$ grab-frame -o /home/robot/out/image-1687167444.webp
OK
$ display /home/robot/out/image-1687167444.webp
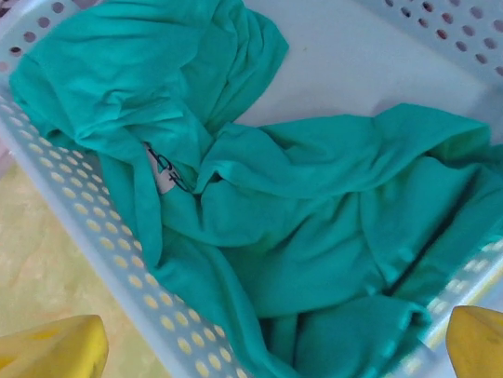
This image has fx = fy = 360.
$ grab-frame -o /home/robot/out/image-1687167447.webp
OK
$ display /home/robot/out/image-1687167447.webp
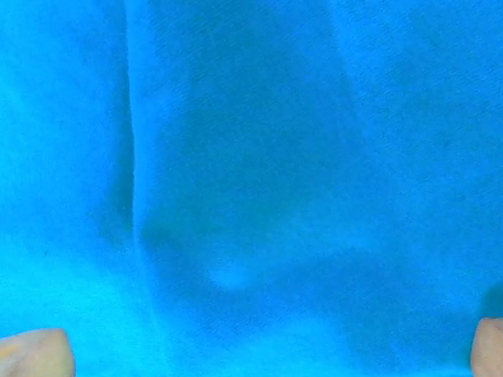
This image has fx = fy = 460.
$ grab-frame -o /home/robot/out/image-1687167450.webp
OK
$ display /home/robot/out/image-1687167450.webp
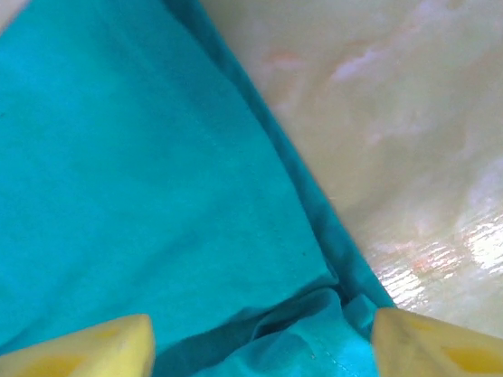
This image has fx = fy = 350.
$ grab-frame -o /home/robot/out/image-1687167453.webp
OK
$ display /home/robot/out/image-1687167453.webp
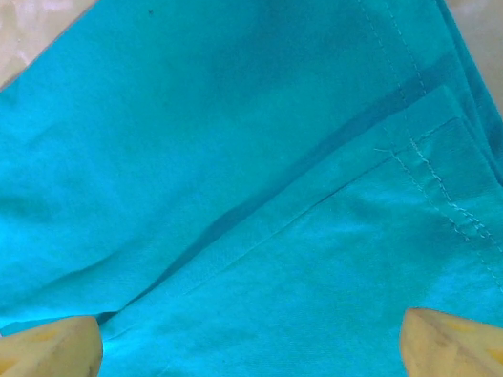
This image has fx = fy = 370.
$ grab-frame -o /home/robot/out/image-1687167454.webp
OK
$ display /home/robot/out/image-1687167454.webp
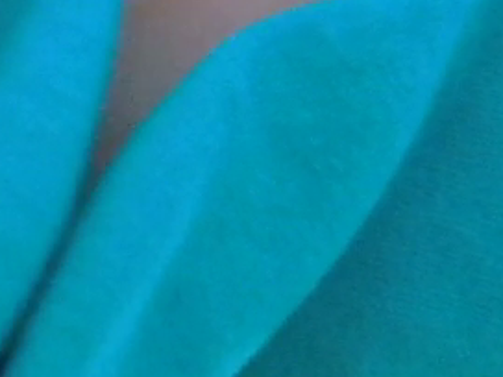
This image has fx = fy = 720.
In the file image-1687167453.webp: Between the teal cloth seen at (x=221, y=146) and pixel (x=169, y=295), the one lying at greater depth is pixel (x=169, y=295).
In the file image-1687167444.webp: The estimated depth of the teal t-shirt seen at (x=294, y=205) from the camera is 23cm.
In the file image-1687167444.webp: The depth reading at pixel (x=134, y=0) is 25cm.
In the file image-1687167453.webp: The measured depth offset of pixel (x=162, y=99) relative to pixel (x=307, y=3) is 3cm.
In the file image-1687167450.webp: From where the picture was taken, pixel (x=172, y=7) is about 11cm away.
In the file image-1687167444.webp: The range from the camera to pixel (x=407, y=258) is 19cm.
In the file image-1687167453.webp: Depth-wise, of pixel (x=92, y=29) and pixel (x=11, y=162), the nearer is pixel (x=92, y=29).
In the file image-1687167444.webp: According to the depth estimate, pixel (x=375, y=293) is 19cm from the camera.
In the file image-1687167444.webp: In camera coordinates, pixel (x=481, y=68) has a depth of 21cm.
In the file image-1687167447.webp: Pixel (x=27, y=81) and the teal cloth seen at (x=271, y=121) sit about 6cm from each other.
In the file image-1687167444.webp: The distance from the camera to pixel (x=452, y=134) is 20cm.
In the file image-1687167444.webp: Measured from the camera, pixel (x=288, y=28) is 28cm away.
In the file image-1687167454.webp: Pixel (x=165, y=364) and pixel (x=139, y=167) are 2cm apart.
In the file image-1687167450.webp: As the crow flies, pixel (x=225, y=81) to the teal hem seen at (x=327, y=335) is 9cm.
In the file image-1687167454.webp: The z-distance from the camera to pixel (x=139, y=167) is 8cm.
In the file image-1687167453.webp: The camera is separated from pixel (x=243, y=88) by 14cm.
